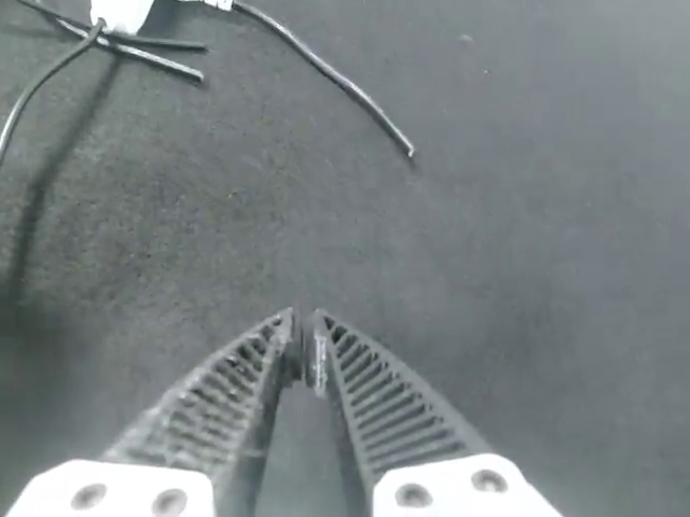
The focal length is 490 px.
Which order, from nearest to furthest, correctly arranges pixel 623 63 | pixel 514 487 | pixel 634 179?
pixel 514 487 < pixel 634 179 < pixel 623 63

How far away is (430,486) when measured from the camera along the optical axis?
0.259 feet

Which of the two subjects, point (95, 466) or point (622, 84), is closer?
point (95, 466)

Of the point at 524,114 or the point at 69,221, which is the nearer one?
the point at 69,221

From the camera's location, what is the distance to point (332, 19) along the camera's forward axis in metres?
0.260

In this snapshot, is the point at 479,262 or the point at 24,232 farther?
the point at 479,262

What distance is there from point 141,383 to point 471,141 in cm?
17.9

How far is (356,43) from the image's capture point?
255 mm

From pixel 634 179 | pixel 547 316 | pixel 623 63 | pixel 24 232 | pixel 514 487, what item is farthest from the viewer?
pixel 623 63

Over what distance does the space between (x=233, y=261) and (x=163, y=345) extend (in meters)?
0.040

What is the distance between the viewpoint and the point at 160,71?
8.85 inches

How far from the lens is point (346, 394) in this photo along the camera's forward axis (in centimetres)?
10.3

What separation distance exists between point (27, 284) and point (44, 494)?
120 millimetres

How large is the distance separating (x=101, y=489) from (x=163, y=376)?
0.310 feet

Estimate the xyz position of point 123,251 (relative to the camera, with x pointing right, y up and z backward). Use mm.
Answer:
(-81, 1, -184)

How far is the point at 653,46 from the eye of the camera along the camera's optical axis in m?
0.298

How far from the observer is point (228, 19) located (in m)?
0.247

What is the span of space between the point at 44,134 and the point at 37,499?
0.169 meters

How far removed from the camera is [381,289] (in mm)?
199

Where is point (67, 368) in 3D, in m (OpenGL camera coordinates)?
(-0.090, -0.038, -0.163)

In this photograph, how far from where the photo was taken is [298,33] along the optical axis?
0.823ft

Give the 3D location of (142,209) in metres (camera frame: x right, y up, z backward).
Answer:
(-0.077, 0.017, -0.193)

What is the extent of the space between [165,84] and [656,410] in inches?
9.79
